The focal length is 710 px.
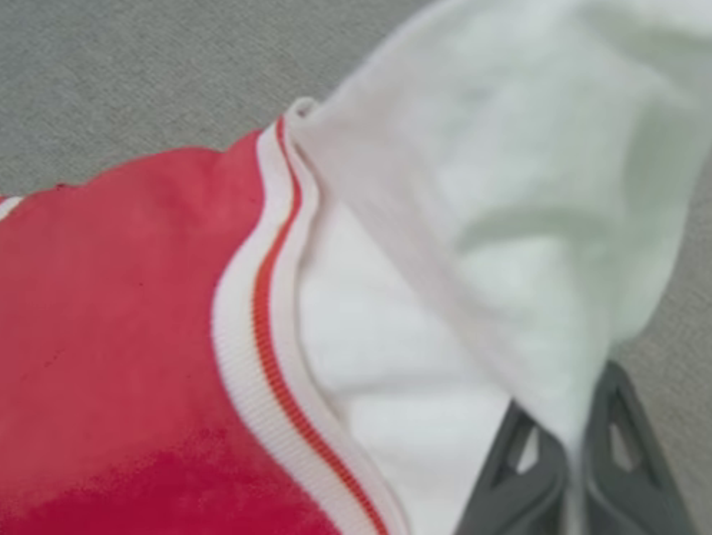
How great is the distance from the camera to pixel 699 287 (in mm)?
257

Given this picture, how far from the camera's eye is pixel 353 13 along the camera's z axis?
1.191 ft

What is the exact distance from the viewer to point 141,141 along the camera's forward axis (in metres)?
0.317

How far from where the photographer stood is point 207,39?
0.352 meters

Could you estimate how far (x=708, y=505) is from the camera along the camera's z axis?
20.7cm

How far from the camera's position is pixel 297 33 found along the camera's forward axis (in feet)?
1.162

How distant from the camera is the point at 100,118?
0.325 m
